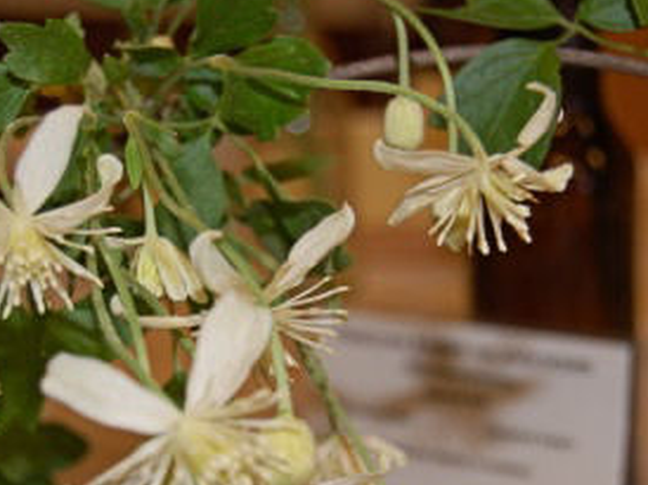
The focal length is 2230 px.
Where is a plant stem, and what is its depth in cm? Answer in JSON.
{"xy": [355, 441], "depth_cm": 48.8}
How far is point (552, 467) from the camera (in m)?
0.760
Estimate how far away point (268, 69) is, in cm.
49.9
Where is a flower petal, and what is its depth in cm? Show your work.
Pixel: (107, 396)
Edges: (46, 370), (171, 422)
Size in pixels = √((171 - 46)² + (422 - 370)²) = 135 px
Real size ≈ 2.5 cm
Depth = focal length · real size / size in pixels = 2230 · 2.5 / 135 = 41.3 cm
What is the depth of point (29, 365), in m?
0.515
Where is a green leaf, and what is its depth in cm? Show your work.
Pixel: (504, 8)
Edges: (426, 10), (559, 13)
Size in pixels = √((559 - 426)² + (13 - 10)²) = 133 px
Real size ≈ 3.1 cm
Depth = focal length · real size / size in pixels = 2230 · 3.1 / 133 = 52.0 cm
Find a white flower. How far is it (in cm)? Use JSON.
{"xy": [176, 434], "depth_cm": 42.0}
